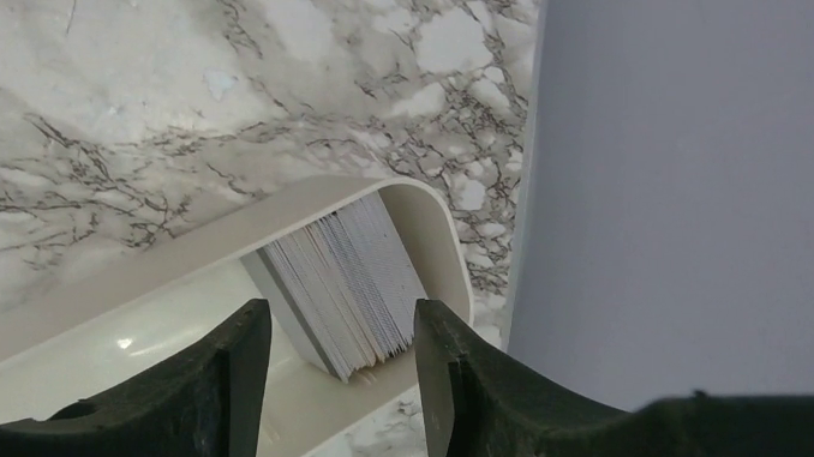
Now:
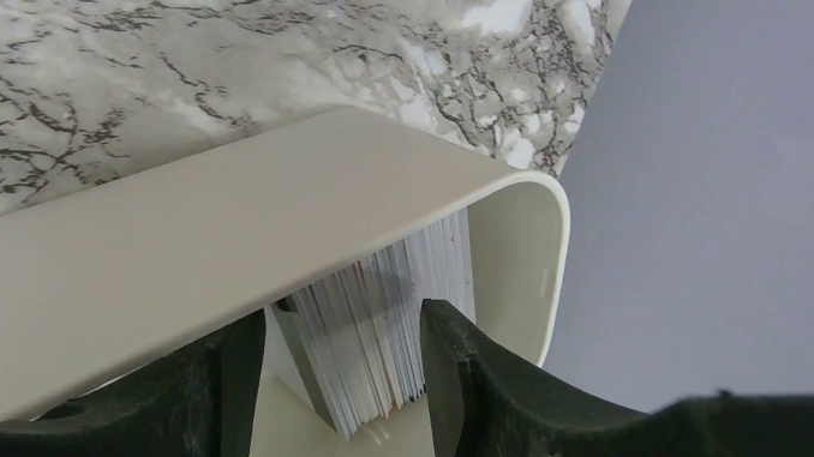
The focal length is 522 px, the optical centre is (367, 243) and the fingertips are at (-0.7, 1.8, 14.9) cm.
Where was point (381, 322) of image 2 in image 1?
[348, 291]
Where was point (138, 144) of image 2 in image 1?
[200, 213]
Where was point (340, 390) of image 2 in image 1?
[332, 343]
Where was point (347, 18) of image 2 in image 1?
[311, 125]
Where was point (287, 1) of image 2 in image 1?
[272, 123]
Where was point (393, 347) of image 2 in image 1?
[363, 312]
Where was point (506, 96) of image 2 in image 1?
[444, 152]
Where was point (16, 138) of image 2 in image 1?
[139, 217]
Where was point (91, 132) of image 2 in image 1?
[175, 209]
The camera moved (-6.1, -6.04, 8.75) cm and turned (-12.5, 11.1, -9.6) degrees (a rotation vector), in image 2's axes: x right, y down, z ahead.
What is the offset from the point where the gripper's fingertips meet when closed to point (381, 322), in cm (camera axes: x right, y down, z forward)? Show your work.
In image 1: (348, 291)
Lens distortion: small
With the camera's turn undone = (348, 291) rotated by (12.5, -11.1, 9.6) degrees = (246, 164)
Shift in y = 164 - 322 = -158 px
Pixels from centre = 164 - 243 = -79 px
Depth = (focal length · move down - pixels from centre · move ahead) / shift = (522 · (-6.04) - (-79) · 8.75) / (-158) = (-3152.88 - (-691.25)) / (-158) = -2461.63 / (-158) = 15.6 cm
Right of the camera = (x - centre x) · depth / focal length = (381 - 367) · 15.6 / 522 = 0.4 cm
Down from the camera = (y - centre y) · depth / focal length = (322 - 243) · 15.6 / 522 = 2.4 cm
From the fingertips = (right, down, depth) - fingertips = (0.4, 2.4, 15.6) - (-0.7, 1.8, 14.9) = (1.1, 0.6, 0.7) cm
Would the fingertips close on that exact spot? yes
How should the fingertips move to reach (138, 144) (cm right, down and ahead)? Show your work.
In image 1: (200, 213)
Lens distortion: small
With the camera's turn undone = (200, 213) rotated by (12.5, -11.1, 9.6) degrees = (88, 46)
Shift in y = 46 - 144 = -98 px
Pixels from centre = 46 - 243 = -197 px
Depth = (focal length · move down - pixels from centre · move ahead) / shift = (522 · (-6.04) - (-197) · 8.75) / (-98) = (-3152.88 - (-1723.75)) / (-98) = -1429.13 / (-98) = 14.6 cm
Right of the camera = (x - centre x) · depth / focal length = (138 - 367) · 14.6 / 522 = -6.4 cm
Down from the camera = (y - centre y) · depth / focal length = (144 - 243) · 14.6 / 522 = -2.8 cm
From the fingertips = (right, down, depth) - fingertips = (-6.4, -2.8, 14.6) - (-0.7, 1.8, 14.9) = (-5.7, -4.6, -0.3) cm
Would the fingertips close on that exact spot? no
